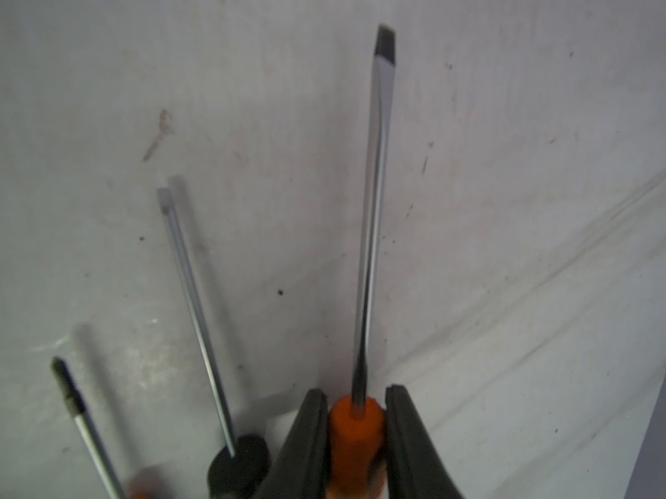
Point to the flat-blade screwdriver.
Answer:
(375, 194)

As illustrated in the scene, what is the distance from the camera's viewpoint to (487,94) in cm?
8.6

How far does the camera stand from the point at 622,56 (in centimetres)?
9.6

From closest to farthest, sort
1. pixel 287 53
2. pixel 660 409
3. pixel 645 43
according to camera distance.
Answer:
pixel 287 53
pixel 645 43
pixel 660 409

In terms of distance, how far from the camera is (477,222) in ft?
0.324

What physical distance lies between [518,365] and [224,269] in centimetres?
13.5

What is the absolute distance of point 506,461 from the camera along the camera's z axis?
0.477 feet

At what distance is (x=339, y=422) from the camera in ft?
0.256

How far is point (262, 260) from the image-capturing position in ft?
0.271

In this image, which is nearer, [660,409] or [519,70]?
[519,70]

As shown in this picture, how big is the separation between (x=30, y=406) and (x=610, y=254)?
0.217m

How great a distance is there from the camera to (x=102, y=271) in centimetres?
7.3

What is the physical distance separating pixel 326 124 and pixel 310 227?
27 millimetres

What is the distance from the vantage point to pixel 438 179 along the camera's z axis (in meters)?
0.090

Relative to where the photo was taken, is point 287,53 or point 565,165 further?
point 565,165

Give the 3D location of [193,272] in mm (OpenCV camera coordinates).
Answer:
(-37, 6, 79)

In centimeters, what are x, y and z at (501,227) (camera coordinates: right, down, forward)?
(6.5, -0.8, 10.2)

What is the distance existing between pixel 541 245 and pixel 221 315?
0.124m
